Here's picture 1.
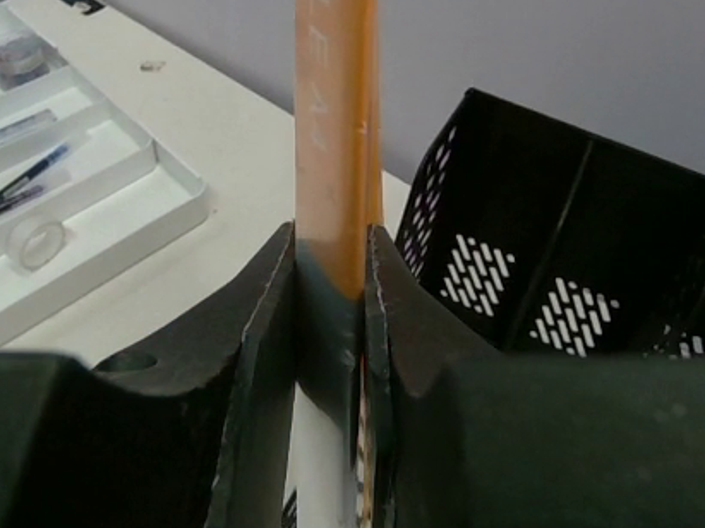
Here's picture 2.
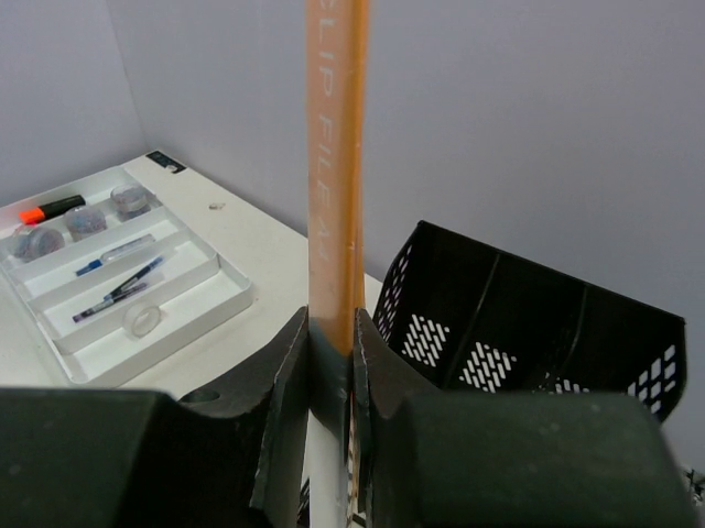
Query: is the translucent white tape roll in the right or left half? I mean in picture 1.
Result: left
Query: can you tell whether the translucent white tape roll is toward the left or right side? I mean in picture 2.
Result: left
